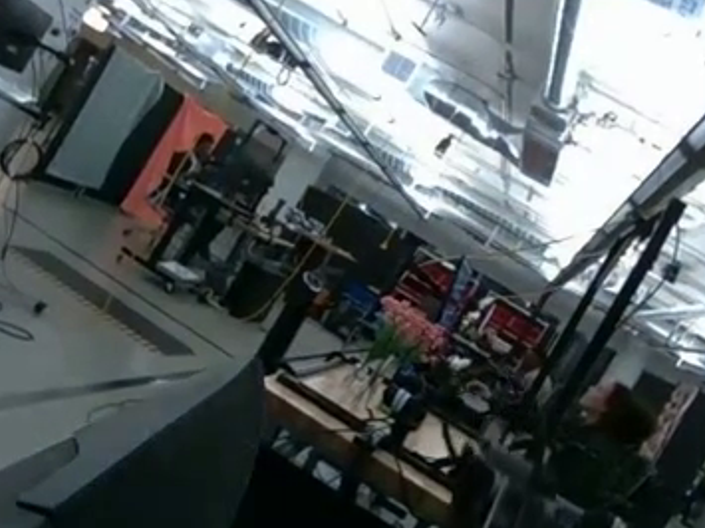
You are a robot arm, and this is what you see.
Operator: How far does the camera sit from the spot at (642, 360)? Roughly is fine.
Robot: 492 cm
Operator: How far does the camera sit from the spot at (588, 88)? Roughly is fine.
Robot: 404 cm
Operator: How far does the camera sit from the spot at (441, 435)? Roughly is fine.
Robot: 205 cm
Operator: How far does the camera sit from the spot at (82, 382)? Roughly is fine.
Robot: 339 cm
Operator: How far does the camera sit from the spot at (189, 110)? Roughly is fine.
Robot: 591 cm
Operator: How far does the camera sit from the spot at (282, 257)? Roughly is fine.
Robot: 580 cm
